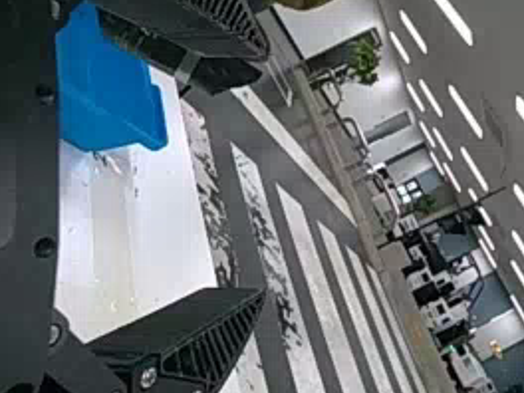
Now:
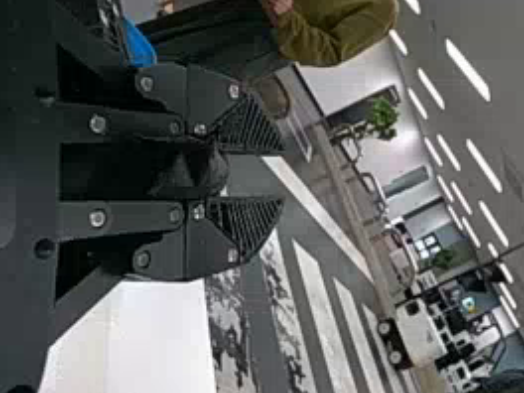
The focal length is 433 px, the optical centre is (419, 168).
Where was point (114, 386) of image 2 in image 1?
[139, 290]
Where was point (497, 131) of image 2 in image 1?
[479, 77]
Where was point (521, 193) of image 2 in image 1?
[500, 138]
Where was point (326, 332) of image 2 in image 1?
[311, 271]
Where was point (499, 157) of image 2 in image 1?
[480, 103]
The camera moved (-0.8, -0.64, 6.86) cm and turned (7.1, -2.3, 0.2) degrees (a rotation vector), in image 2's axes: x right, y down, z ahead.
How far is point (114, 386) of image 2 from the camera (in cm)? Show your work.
Match in image 1: (139, 290)
Lens distortion: small
With the camera's turn undone = (139, 290) rotated by (-7.1, 2.3, -0.2) degrees = (152, 347)
Disparity in y = 347 - 386 = -39 px
Pixels from centre = 347 - 168 = 179 px
Depth = (focal length × move down - pixels from centre × move ahead) / disparity = (433 × (-0.64) - 179 × 6.86) / (-39) = (-277.12 - 1227.94) / (-39) = -1505.06 / (-39) = 38.6 cm
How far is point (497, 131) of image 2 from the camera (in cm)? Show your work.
Match in image 1: (479, 77)
Lens distortion: small
With the camera's turn undone = (479, 77) rotated by (-7.1, 2.3, -0.2) degrees = (495, 131)
Disparity in x = 495 - 497 = -2 px, too small to triangulate
Estimated depth ≈ 620.7 cm
